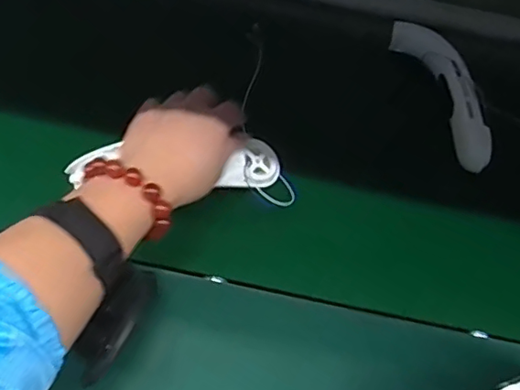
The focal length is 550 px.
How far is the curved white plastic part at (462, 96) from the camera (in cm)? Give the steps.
Edge pixels: (397, 20), (486, 166)
Real span ~ 18.8 cm
Span in the image = sqrt((486 - 397)**2 + (166 - 20)**2) = 171 px
Depth = focal length * real span / span in the image = 550 * 18.8 / 171 = 60.5 cm
